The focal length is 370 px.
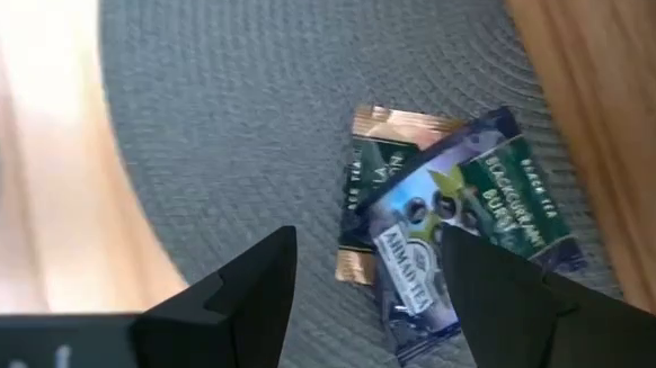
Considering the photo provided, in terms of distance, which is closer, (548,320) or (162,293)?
(548,320)

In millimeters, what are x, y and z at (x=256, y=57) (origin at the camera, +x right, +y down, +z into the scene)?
(-28, -50, 143)

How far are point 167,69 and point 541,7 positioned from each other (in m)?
0.14

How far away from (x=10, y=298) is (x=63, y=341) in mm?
143

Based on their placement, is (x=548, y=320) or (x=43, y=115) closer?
(x=548, y=320)

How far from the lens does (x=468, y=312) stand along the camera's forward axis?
0.288ft

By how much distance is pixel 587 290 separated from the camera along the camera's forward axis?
6.5 cm

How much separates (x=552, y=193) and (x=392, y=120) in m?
0.07

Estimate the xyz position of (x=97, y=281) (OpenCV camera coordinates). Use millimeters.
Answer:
(-87, 37, 139)

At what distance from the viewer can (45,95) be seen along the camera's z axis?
0.479 ft

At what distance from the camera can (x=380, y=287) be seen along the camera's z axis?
0.399ft

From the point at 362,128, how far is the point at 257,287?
0.08m

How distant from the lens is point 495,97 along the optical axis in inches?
5.52

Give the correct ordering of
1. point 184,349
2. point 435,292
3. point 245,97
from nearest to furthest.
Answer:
point 184,349 → point 435,292 → point 245,97

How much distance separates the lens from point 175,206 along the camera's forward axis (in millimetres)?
139

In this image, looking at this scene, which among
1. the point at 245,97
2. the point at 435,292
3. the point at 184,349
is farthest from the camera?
the point at 245,97

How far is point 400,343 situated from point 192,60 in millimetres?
131

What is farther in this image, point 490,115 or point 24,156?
point 24,156

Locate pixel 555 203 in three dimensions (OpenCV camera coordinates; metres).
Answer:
(0.079, 0.007, 0.125)

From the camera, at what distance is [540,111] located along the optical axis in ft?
0.46

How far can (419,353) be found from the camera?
5.01 inches

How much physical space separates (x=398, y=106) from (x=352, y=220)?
0.05 meters

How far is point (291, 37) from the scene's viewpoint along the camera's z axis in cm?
14.4
